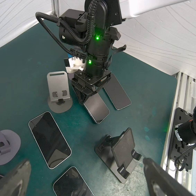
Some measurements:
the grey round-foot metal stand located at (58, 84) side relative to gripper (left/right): left
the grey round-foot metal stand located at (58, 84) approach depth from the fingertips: 26 centimetres
